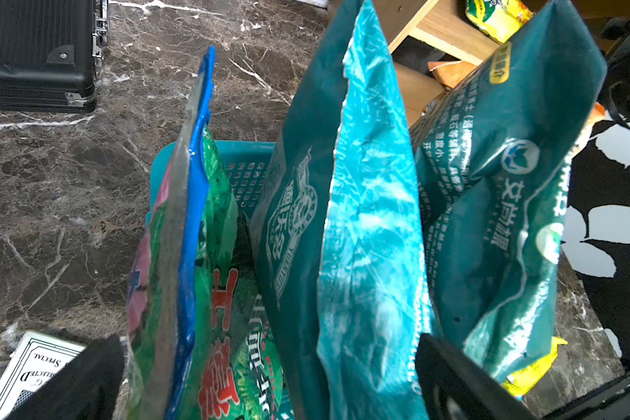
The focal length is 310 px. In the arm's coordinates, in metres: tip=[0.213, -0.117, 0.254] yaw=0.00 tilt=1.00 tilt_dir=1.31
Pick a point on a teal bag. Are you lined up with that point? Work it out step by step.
Teal bag: pixel (337, 241)
Where the gripper would land, going straight down: (219, 350)
Gap right in the picture: about 0.024 m
Gap up in the picture: about 0.034 m
Picture right, in the arm's axes = (cos(yaw), sin(yaw)) = (cos(0.00), sin(0.00)) = (1.000, 0.000)
Picture up, in the arm's axes = (-sin(yaw), cos(yaw)) = (0.000, 1.000)
Move = gap right * picture right + gap up * picture up = 0.024 * (1.000, 0.000) + 0.034 * (0.000, 1.000) = (0.024, 0.034) m
Target = tip + move = (0.213, -0.117) + (0.024, 0.034) = (0.237, -0.083) m
Length of the move = sqrt(0.024^2 + 0.034^2) = 0.042 m
Lined up (within 0.02 m)? 0.042 >= 0.02, so no
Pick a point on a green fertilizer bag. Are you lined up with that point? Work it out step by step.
Green fertilizer bag: pixel (494, 139)
Where the gripper would land, going straight down: (219, 350)
Gap right in the picture: about 0.134 m
Gap up in the picture: about 0.100 m
Picture right, in the arm's axes = (cos(yaw), sin(yaw)) = (cos(0.00), sin(0.00)) = (1.000, 0.000)
Picture up, in the arm's axes = (-sin(yaw), cos(yaw)) = (0.000, 1.000)
Move = gap right * picture right + gap up * picture up = 0.134 * (1.000, 0.000) + 0.100 * (0.000, 1.000) = (0.134, 0.100) m
Target = tip + move = (0.213, -0.117) + (0.134, 0.100) = (0.347, -0.017) m
Length of the move = sqrt(0.134^2 + 0.100^2) = 0.167 m
Lined up (within 0.02 m)? 0.167 >= 0.02, so no
